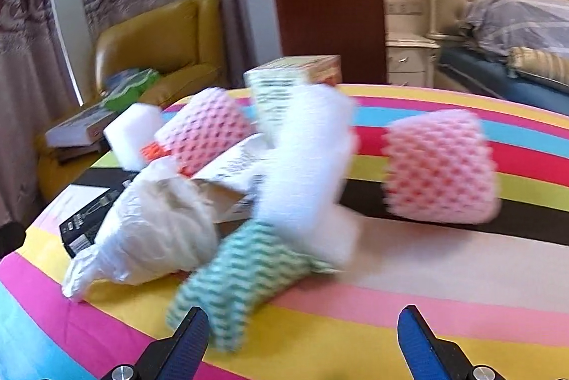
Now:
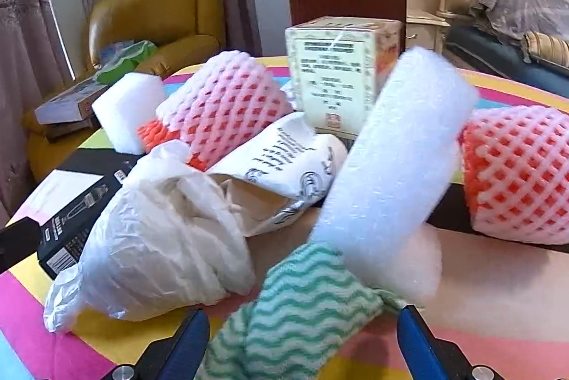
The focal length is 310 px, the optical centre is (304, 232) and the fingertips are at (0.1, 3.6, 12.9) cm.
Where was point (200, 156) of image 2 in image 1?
[187, 168]
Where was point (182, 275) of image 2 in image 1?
[169, 245]
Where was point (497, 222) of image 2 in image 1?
[406, 204]
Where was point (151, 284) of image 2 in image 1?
[146, 251]
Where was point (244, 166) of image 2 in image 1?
[214, 173]
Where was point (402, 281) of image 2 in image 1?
[320, 248]
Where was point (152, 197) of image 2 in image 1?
[149, 191]
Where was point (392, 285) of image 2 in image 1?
[312, 250]
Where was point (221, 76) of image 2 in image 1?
[202, 109]
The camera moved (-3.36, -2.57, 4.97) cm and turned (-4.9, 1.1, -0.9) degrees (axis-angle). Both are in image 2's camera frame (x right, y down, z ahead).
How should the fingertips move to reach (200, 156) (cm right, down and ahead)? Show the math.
In image 1: (187, 168)
Lens distortion: too large to triangulate
Depth ≈ 16.8 cm
Right of the camera ≈ -6.0 cm
Down from the camera ≈ -4.4 cm
Offset = (right, down, depth) - fingertips = (-6.0, -4.4, 16.8) - (0.1, 3.6, 12.9) = (-6.1, -8.0, 3.9) cm
Is that point where the fingertips would close? no
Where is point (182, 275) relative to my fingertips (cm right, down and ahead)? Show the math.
In image 1: (169, 245)
Lens distortion: small
Without the rotation = (169, 245) rotated by (4.9, -1.1, 0.9) degrees = (162, 216)
Disparity in y = 216 - 275 = -59 px
Pixels from centre = 216 - 232 = -16 px
Depth = (focal length * move down - pixels from centre * move ahead) / disparity = (310 * (-2.57) - (-16) * 4.97) / (-59) = (-796.7 - (-79.52)) / (-59) = -717.18 / (-59) = 12.2 cm
Right of the camera ≈ -5.1 cm
Down from the camera ≈ 1.8 cm
Offset = (right, down, depth) - fingertips = (-5.1, 1.8, 12.2) - (0.1, 3.6, 12.9) = (-5.2, -1.8, -0.7) cm
Is that point where the fingertips would close? no
